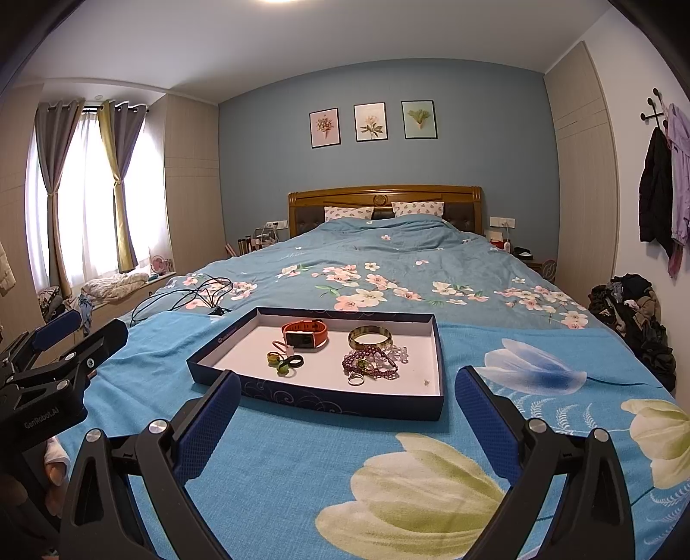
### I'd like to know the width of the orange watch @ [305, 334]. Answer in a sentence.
That'd be about 63 millimeters.

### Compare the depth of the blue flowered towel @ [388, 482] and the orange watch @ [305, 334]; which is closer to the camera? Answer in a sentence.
The blue flowered towel is nearer the lens.

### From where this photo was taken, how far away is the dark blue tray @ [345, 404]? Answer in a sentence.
It's roughly 238 millimeters from the lens.

